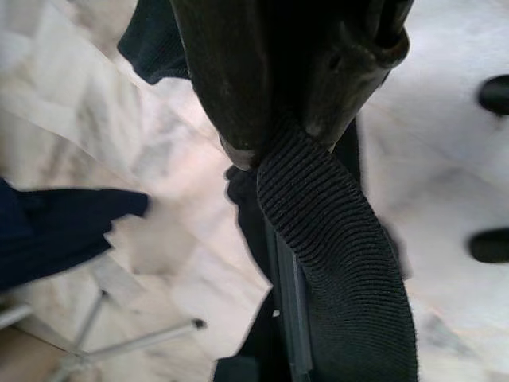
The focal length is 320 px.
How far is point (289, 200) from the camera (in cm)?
7.6
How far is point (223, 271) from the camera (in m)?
0.960
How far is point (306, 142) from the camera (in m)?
0.070
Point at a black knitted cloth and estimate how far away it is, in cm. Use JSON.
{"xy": [313, 202], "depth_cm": 7.5}
